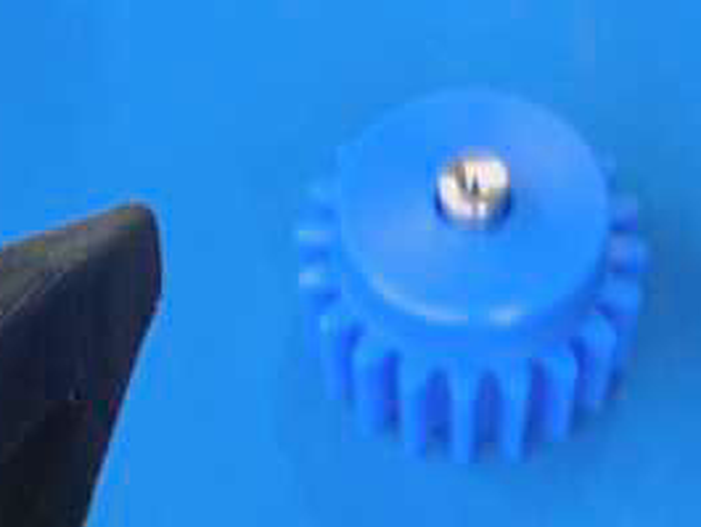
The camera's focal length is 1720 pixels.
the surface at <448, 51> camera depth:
14 inches
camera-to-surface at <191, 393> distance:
13 inches
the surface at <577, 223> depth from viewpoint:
12 inches
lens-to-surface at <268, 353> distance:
13 inches
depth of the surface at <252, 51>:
15 inches
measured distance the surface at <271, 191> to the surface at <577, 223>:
3 inches
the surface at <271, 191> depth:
14 inches
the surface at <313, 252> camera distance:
12 inches
